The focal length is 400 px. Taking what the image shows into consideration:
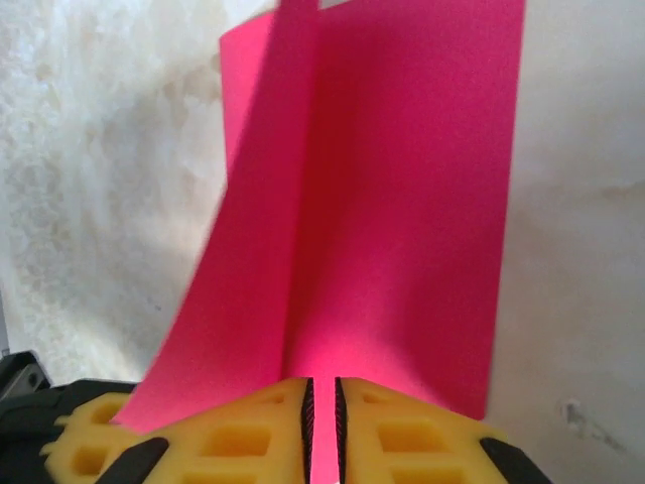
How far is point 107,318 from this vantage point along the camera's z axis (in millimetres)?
250

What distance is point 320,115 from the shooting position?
0.338ft

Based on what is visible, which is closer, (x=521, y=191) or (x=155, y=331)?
(x=521, y=191)

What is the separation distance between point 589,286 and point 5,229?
53.5 centimetres

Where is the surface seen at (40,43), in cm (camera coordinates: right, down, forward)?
(-18.7, -13.5, 26.1)

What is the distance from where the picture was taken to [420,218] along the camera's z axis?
91mm

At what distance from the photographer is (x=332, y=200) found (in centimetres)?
10.5

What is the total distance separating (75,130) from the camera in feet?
0.790

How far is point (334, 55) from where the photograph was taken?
0.325 feet

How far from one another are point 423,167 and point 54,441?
0.142 metres

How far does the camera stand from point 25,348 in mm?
453

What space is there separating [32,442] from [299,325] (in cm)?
9.8

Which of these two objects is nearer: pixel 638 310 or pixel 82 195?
pixel 638 310

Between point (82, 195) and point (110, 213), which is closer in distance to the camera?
point (110, 213)

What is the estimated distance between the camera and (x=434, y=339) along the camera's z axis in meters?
0.094

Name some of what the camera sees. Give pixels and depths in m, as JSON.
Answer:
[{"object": "paper", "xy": [393, 202], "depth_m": 0.095}]

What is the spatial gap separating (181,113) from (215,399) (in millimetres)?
114

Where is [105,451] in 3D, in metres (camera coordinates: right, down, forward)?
(-0.070, 0.066, 0.126)
